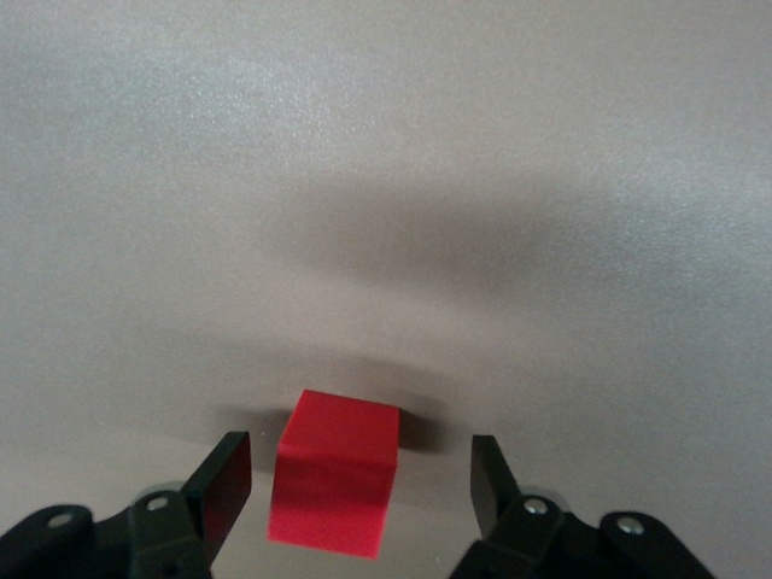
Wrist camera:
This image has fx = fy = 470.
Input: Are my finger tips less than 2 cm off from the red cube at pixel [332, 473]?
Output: no
